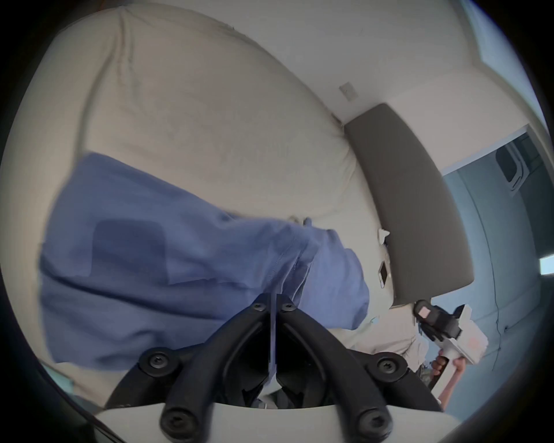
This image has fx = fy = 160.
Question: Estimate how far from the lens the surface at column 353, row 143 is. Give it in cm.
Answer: about 117.1 cm

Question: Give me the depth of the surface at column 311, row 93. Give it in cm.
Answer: about 102.4 cm

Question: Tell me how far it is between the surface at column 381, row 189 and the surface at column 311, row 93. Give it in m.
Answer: about 0.912 m

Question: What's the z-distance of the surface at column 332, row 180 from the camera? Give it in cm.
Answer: about 48.6 cm

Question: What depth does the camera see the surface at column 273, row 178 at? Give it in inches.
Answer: about 10.3 in

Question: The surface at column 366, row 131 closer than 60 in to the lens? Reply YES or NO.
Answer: YES

